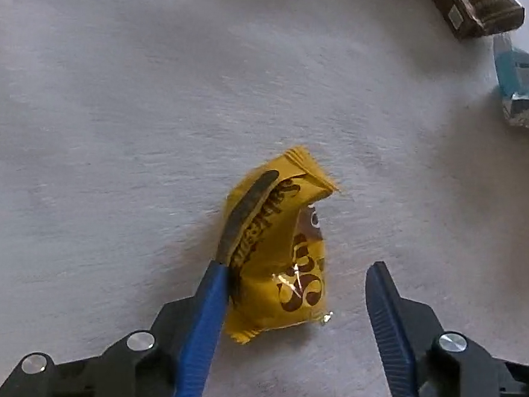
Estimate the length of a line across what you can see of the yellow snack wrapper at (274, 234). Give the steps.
Physical size: about 6.3 cm
Edge pixels: (266, 329), (282, 154)
Size in pixels = sqrt((282 - 266)^2 + (329 - 154)^2) = 176 px
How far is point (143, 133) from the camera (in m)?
0.16
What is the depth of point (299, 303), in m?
0.13
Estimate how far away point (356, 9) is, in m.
0.20
